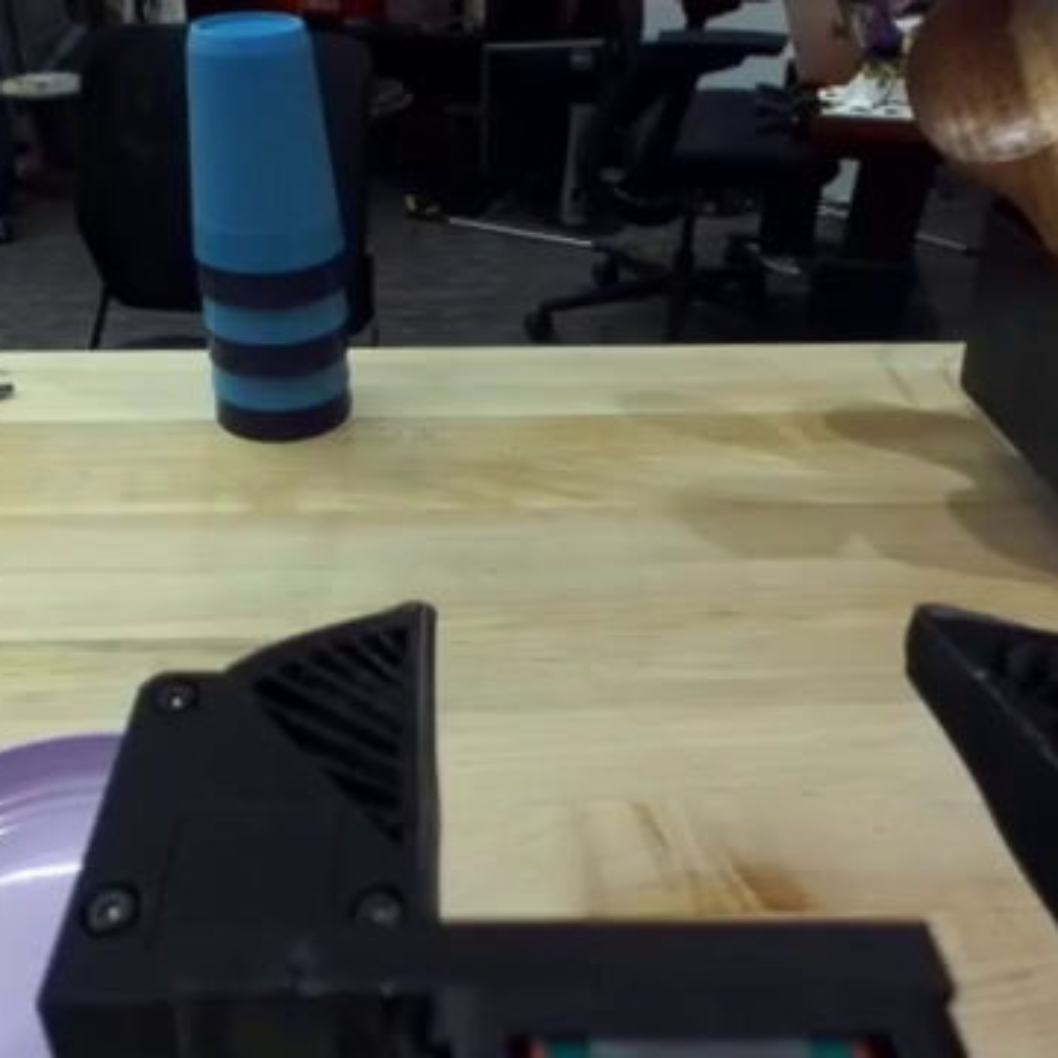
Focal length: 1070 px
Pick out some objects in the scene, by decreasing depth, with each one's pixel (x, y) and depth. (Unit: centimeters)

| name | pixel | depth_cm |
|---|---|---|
| black office chair | [659, 148] | 216.6 |
| black office chair | [133, 195] | 153.2 |
| blue cup | [268, 236] | 53.2 |

